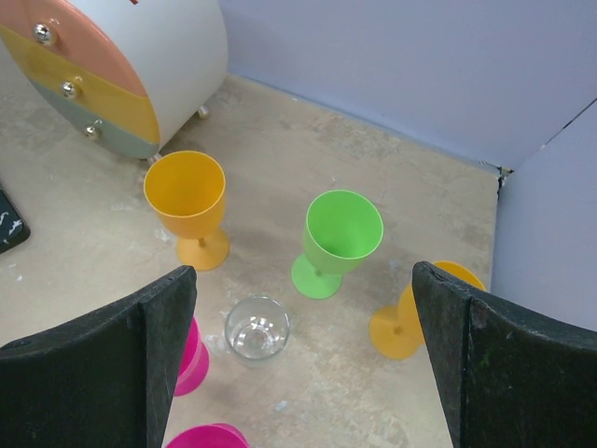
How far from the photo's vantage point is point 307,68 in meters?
0.66

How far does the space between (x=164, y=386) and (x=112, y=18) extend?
40.2cm

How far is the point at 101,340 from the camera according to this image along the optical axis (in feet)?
0.27

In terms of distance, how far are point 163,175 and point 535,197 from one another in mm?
572

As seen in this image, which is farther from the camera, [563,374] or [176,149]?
[176,149]

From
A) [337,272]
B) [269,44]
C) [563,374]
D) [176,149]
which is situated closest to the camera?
[563,374]

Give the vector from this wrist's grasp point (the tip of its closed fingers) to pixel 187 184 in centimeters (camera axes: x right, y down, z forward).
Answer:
(-13.6, -6.8, 28.0)

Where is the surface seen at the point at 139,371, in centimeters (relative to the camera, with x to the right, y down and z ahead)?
(-4.5, 3.9, 9.9)

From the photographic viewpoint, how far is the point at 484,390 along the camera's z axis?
0.295ft

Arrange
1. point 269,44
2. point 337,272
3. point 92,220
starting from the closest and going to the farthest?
point 337,272 → point 92,220 → point 269,44

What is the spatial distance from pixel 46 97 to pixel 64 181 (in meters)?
0.12

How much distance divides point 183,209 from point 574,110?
613mm

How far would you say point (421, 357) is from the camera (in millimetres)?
506

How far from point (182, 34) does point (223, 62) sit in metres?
0.10

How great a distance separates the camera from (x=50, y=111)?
1.943ft

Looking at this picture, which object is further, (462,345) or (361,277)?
(361,277)

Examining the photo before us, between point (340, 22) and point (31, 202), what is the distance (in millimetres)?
535

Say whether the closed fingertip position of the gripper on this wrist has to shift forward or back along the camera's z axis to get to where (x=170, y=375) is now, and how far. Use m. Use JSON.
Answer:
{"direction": "back", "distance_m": 0.030}

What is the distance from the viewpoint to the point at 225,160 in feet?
1.98

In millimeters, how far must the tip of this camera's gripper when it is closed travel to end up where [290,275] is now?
386

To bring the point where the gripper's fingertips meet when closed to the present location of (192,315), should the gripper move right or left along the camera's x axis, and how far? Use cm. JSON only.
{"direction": "left", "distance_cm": 4.3}

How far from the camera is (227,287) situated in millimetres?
510

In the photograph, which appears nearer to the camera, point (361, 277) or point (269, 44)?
point (361, 277)

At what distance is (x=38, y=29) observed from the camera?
379 mm

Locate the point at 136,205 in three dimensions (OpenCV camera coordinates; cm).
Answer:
(-25.0, -3.4, 54.3)

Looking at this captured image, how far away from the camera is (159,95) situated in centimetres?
43.2

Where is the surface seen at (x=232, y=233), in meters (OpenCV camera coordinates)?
(-0.107, 0.007, 0.547)
